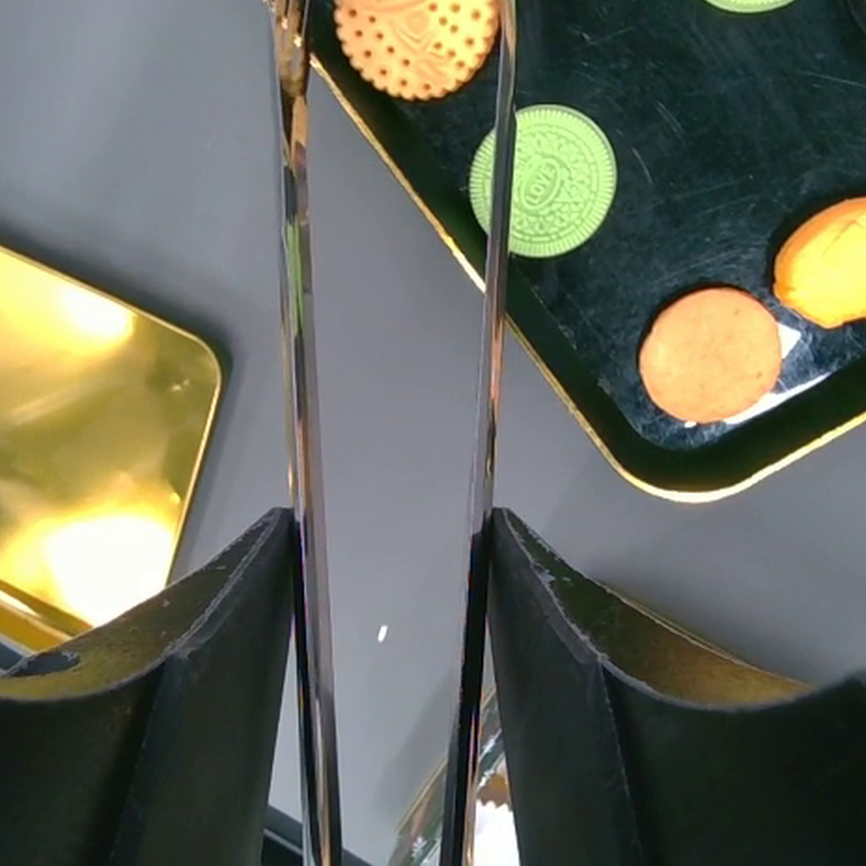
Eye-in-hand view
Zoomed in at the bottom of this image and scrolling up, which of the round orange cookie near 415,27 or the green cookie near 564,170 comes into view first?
the green cookie

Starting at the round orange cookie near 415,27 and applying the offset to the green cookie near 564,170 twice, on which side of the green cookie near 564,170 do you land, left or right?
right

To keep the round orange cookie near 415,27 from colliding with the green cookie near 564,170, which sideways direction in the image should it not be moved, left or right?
right

